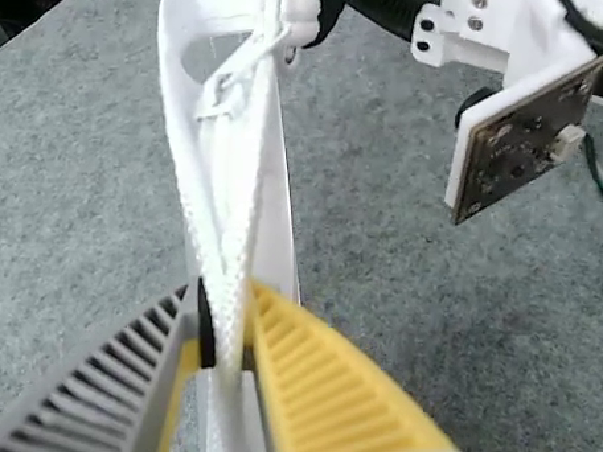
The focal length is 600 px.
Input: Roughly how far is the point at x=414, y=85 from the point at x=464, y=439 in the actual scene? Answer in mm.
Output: 213mm
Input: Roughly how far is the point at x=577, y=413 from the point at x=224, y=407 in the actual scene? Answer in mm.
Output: 213mm
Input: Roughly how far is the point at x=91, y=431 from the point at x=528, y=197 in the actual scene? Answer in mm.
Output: 298mm
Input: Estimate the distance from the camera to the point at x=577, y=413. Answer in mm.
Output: 281mm
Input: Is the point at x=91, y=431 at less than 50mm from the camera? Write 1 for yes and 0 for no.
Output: 0
